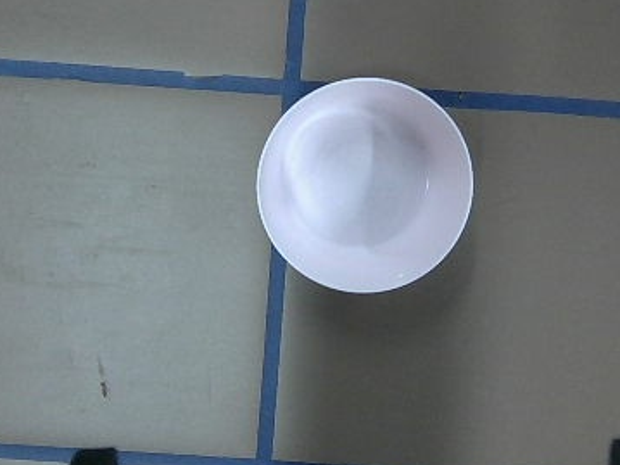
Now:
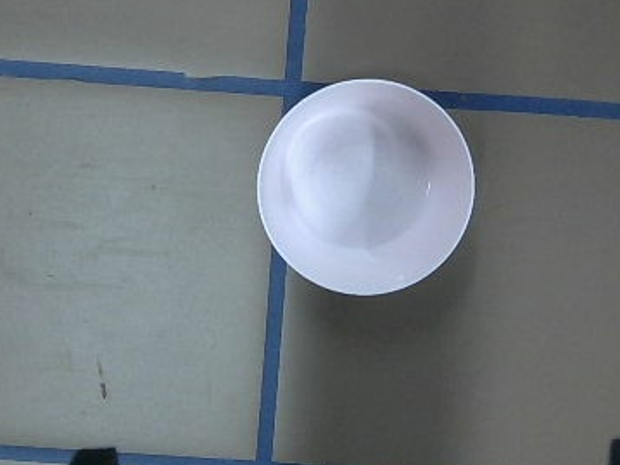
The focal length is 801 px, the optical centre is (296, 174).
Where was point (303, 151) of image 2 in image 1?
[302, 150]
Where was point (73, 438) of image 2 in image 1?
[73, 437]
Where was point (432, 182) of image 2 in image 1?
[431, 180]
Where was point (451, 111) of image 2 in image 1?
[450, 109]
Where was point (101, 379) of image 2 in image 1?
[101, 378]
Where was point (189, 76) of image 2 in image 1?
[188, 76]
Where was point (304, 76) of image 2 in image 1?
[303, 76]
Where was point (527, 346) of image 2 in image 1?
[526, 344]
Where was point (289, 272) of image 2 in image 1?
[288, 270]
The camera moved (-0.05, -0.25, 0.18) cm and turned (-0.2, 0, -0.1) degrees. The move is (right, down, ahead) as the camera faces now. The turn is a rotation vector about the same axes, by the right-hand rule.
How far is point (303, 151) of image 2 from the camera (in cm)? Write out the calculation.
Match in image 1: (302, 150)
Lens distortion: small
Without the rotation = (302, 150) rotated by (0.2, 0, 0.1) degrees = (302, 147)
Disparity in y = 147 − 151 = -4 px, too small to triangulate
Estimated depth ≈ 47.5 cm
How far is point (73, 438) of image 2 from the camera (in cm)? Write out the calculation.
Match in image 1: (73, 437)
Lens distortion: small
Without the rotation = (73, 437) rotated by (0.2, 0, 0.1) degrees = (73, 434)
Disparity in y = 434 − 438 = -4 px, too small to triangulate
Estimated depth ≈ 49.9 cm
